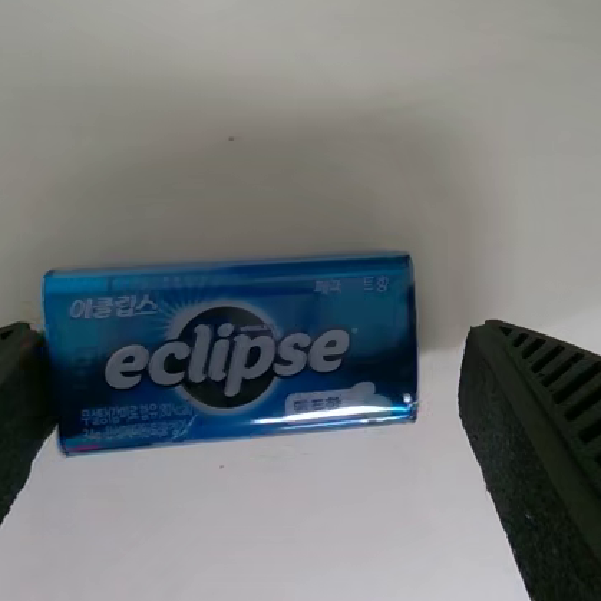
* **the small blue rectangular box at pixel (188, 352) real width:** 3cm
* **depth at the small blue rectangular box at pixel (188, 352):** 11cm
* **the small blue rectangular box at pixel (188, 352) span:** 7cm
